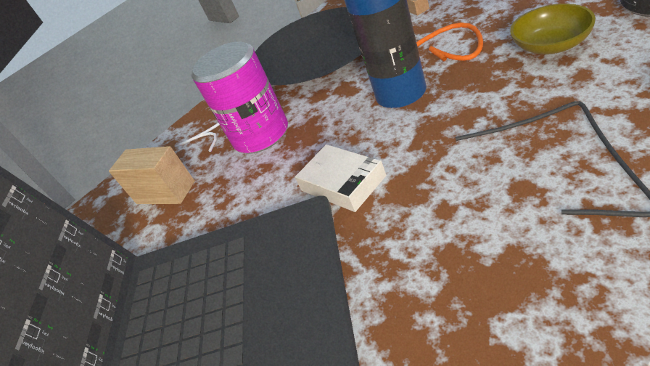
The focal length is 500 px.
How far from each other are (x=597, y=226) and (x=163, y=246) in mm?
403

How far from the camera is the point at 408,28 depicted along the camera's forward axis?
505mm

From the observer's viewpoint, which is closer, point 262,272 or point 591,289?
point 591,289

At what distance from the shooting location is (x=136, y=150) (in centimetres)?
56.6

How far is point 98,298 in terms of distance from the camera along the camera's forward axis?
43.6 cm

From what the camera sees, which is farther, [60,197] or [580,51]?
[60,197]

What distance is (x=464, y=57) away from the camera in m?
0.574

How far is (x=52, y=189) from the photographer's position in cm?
236.6

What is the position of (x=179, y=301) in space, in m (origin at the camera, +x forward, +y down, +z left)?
(0.438, 0.105, 0.129)

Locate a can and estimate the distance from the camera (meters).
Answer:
(240,96), 0.531 meters

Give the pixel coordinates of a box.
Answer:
(341, 176)

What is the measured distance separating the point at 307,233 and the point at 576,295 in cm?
21.9

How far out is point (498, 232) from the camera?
396mm

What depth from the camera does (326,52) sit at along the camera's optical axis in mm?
696

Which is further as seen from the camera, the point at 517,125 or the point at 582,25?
the point at 582,25

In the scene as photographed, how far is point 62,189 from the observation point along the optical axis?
2399 millimetres

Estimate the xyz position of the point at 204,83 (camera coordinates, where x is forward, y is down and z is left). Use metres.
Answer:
(0.521, -0.104, 0.127)

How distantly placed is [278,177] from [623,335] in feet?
1.131

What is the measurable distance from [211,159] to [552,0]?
462 mm
